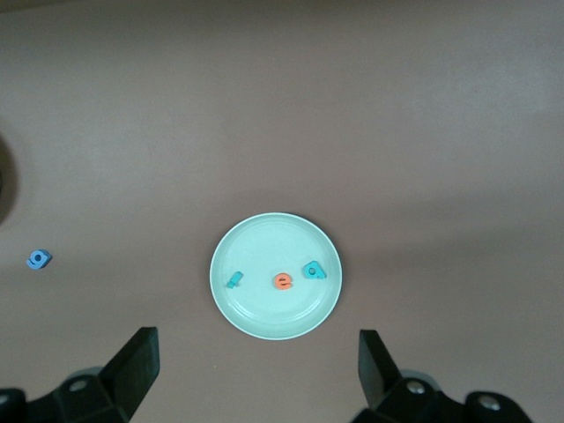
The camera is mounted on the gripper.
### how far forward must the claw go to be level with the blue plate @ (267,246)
0.360 m

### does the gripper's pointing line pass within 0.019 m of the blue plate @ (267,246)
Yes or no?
no

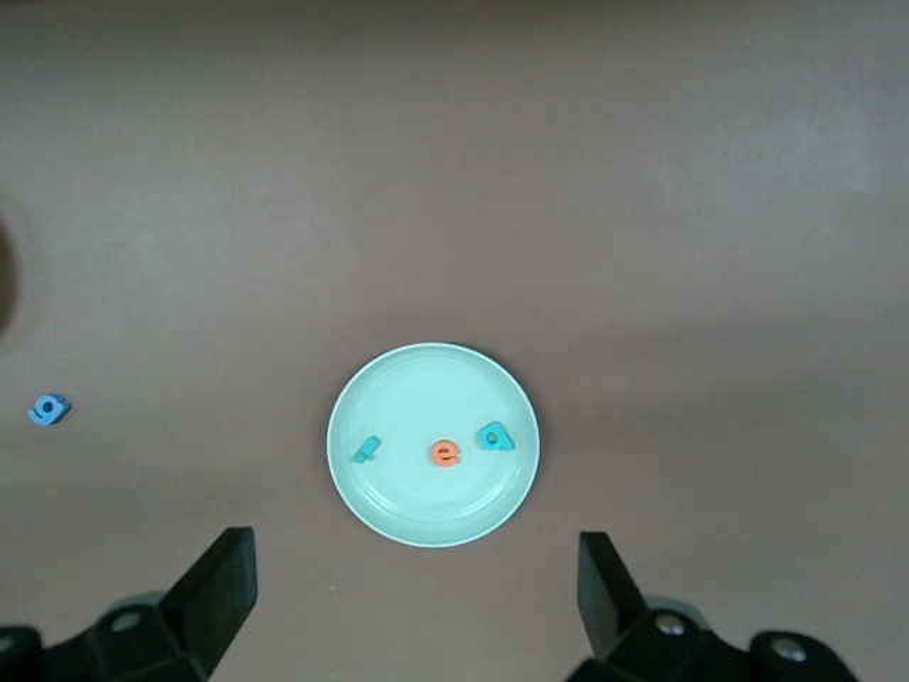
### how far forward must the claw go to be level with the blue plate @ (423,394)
0.361 m

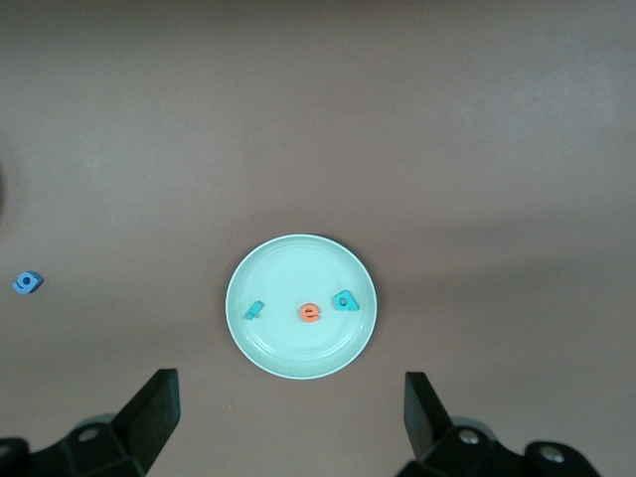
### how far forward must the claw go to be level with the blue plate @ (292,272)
0.353 m

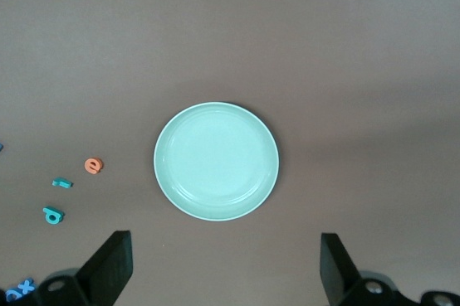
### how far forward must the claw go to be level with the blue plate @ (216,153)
0.363 m

